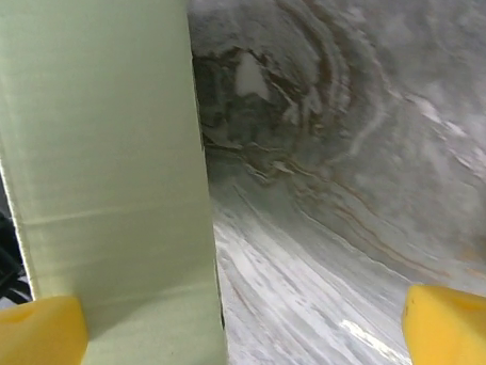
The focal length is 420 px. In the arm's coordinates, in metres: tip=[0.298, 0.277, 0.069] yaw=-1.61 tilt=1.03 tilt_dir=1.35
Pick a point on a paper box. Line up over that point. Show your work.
Paper box: pixel (95, 171)
Going straight down, the gripper lands at: (398, 241)
Error right in the picture ~ -0.018 m
Error up in the picture ~ 0.032 m
Picture right, in the arm's axes = (cos(yaw), sin(yaw)) = (cos(-1.61), sin(-1.61)) = (-0.039, -0.999)
Picture up, in the arm's axes = (-sin(yaw), cos(yaw)) = (0.999, -0.039)
Move = error right * picture right + error up * picture up = -0.018 * (-0.039, -0.999) + 0.032 * (0.999, -0.039) = (0.033, 0.017) m
Target = tip + move = (0.298, 0.277) + (0.033, 0.017) = (0.331, 0.294) m
Distance to move = sqrt(0.033**2 + 0.017**2) = 0.037 m
Lined up before moving (within 0.02 m)? 0.037 >= 0.02, so no
